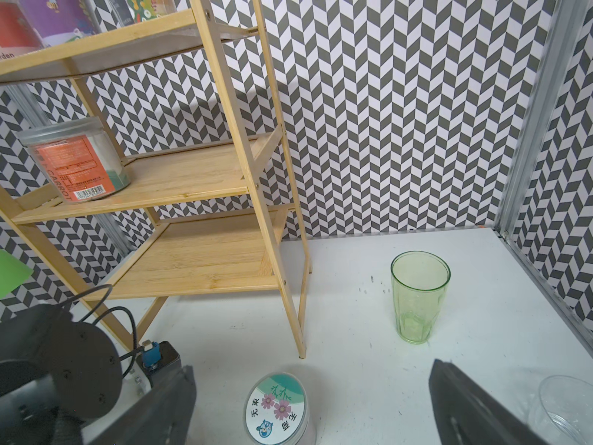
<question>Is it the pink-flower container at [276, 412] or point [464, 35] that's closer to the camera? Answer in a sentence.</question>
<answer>The pink-flower container at [276, 412] sits closer.</answer>
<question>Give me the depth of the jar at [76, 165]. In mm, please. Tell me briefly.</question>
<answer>Roughly 311 mm from the viewpoint.</answer>
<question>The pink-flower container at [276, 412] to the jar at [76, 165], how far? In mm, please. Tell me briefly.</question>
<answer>Looks like 372 mm.</answer>
